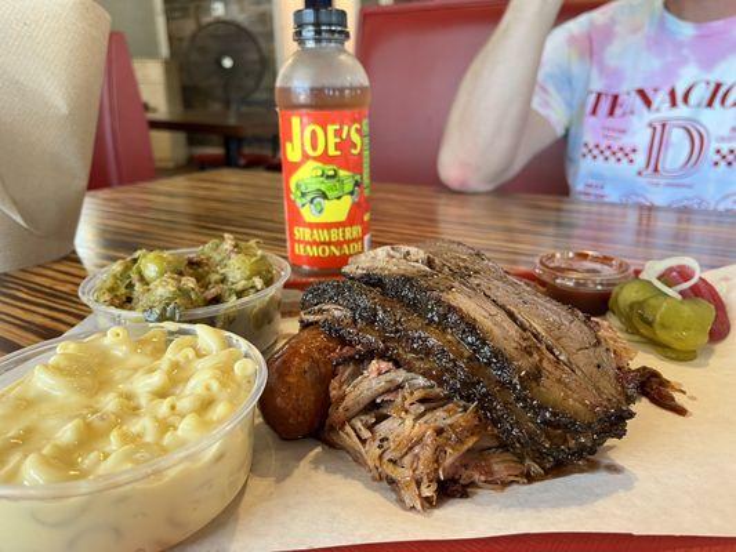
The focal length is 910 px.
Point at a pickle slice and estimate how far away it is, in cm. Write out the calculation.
Position in the image: (674, 322)
Edge pixels: (630, 313), (710, 326)
Apparent size = sqrt((710 - 630)^2 + (326 - 313)^2) = 81 px
True size ≈ 4.6 cm
Depth = focal length * true size / apparent size = 910 * 4.6 / 81 = 51.7 cm
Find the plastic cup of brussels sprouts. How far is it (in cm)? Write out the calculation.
Position in the image: (220, 316)
Edge pixels: (79, 297), (278, 308)
Apparent size = sqrt((278 - 79)^2 + (308 - 297)^2) = 199 px
True size ≈ 11.4 cm
Depth = focal length * true size / apparent size = 910 * 11.4 / 199 = 52.1 cm
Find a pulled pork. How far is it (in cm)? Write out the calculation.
Position in the image: (414, 435)
Edge pixels: (332, 391), (522, 482)
Apparent size = sqrt((522 - 332)^2 + (482 - 391)^2) = 211 px
True size ≈ 9.9 cm
Depth = focal length * true size / apparent size = 910 * 9.9 / 211 = 42.7 cm
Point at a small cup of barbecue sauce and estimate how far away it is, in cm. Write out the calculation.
Position in the image: (582, 278)
Edge pixels: (535, 272), (630, 278)
Apparent size = sqrt((630 - 535)^2 + (278 - 272)^2) = 95 px
True size ≈ 6.1 cm
Depth = focal length * true size / apparent size = 910 * 6.1 / 95 = 58.4 cm
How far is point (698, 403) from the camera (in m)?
0.472
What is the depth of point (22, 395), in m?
0.416
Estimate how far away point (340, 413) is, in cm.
44.6
